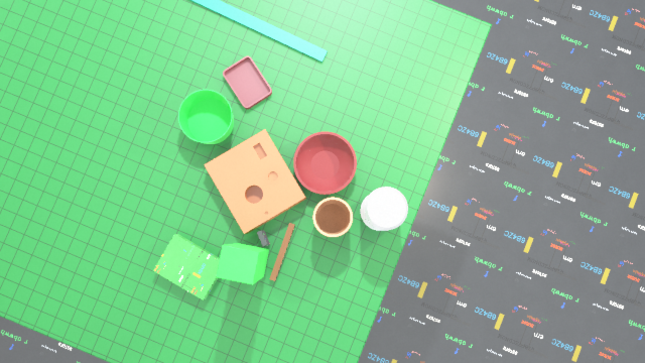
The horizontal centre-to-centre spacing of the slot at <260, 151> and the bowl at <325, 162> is 0.11 metres.
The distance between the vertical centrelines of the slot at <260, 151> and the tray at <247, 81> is 0.13 metres.
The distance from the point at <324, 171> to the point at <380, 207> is 0.16 metres.
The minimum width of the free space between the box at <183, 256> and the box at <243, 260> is 0.01 metres.
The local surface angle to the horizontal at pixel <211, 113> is 0°.
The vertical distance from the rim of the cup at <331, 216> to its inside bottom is 0.08 metres.
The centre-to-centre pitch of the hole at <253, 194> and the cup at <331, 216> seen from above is 0.13 metres.
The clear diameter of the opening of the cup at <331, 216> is 0.05 metres.
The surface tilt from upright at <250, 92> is 90°.
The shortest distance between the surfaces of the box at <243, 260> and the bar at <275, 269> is 0.01 metres.
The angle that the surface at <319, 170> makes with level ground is 1°.
